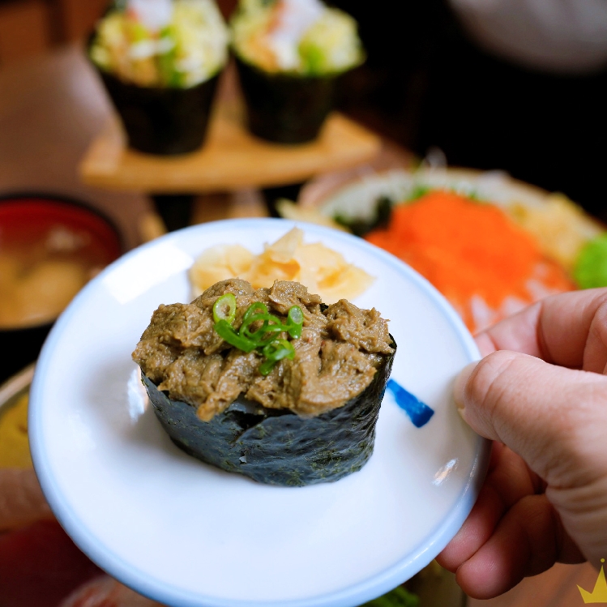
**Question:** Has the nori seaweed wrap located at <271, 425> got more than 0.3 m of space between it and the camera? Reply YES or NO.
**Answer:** NO

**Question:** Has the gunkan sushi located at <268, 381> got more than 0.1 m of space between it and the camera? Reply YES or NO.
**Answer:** YES

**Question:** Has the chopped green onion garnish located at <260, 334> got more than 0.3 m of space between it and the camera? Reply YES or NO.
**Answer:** NO

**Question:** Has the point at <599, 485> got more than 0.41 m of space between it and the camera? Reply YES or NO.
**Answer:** NO

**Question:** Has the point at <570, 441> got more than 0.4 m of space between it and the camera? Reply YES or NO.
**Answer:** NO

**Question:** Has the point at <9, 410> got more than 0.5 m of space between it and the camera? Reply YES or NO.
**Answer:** NO

